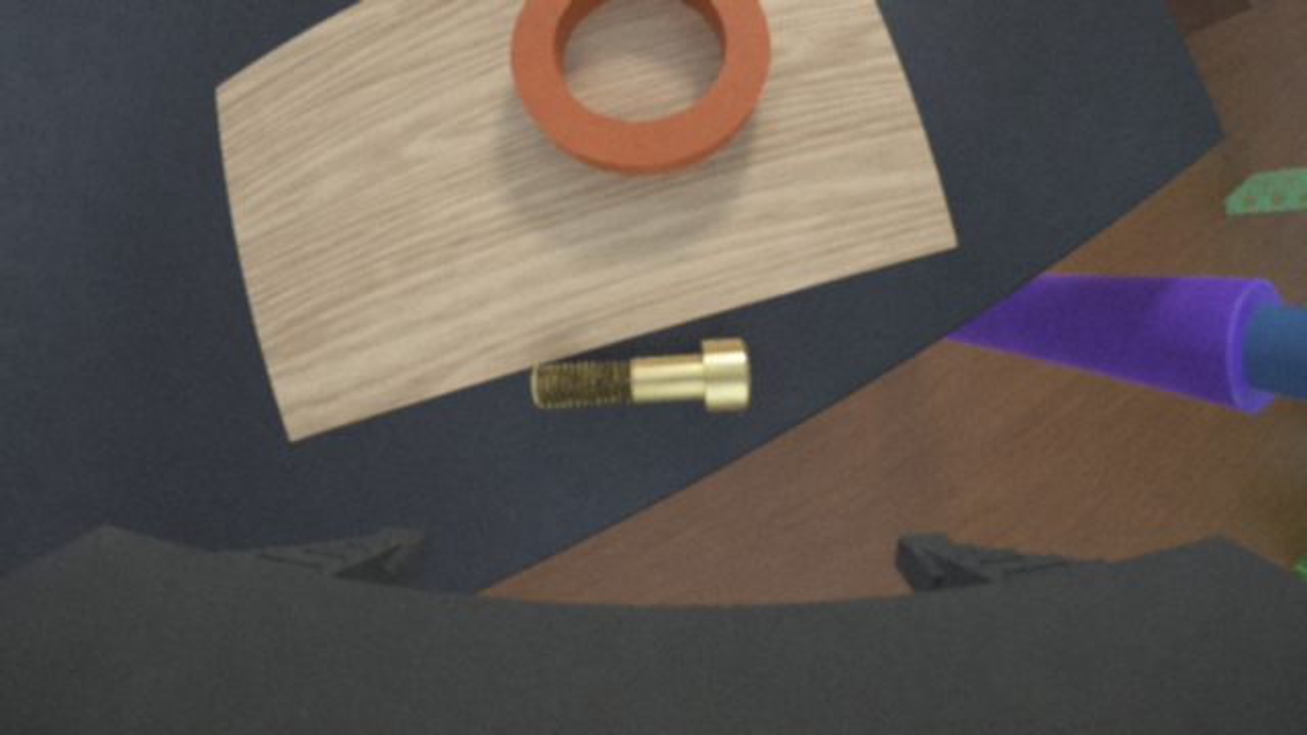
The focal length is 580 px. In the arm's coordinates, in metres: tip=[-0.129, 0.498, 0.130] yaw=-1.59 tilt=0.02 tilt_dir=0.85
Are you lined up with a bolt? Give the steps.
Bolt: pixel (652, 380)
Where the gripper would land: (670, 399)
Offset right in the picture ≈ -0.007 m
Offset up in the picture ≈ 0.009 m
Picture right, in the arm's axes = (cos(yaw), sin(yaw)) = (cos(-1.59), sin(-1.59)) = (-0.019, -1.000)
Picture up, in the arm's axes = (-sin(yaw), cos(yaw)) = (1.000, -0.019)
Move = offset right × picture right + offset up × picture up = -0.007 × (-0.019, -1.000) + 0.009 × (1.000, -0.019) = (0.009, 0.007) m
Goal = tip + move = (-0.129, 0.498) + (0.009, 0.007) = (-0.120, 0.505) m
Length of the move = √(0.009² + 0.007²) = 0.011 m
Lined up (within 0.02 m)? 0.011 < 0.02, so yes
